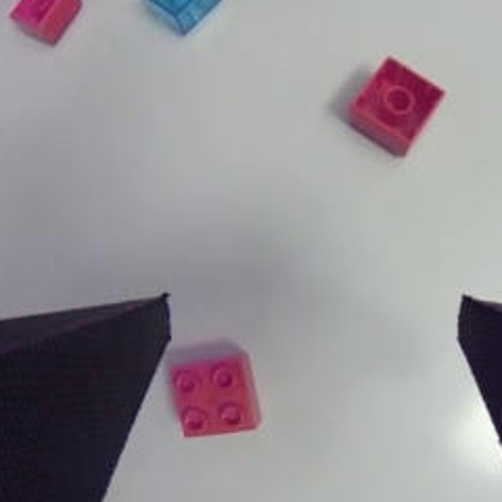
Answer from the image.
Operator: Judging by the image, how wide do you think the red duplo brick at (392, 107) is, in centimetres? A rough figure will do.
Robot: Close to 3 centimetres.
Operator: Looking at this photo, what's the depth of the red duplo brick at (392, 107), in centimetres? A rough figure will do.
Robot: 22 centimetres.
